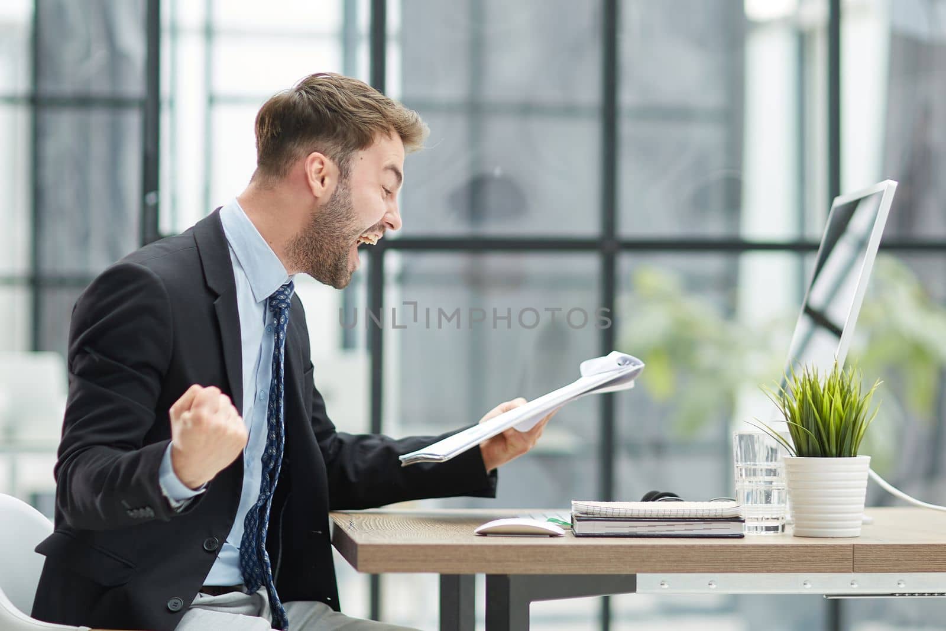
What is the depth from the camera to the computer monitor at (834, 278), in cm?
588.3
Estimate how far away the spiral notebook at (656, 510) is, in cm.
548.6
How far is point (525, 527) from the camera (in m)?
5.47
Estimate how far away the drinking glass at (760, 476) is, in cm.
558.6
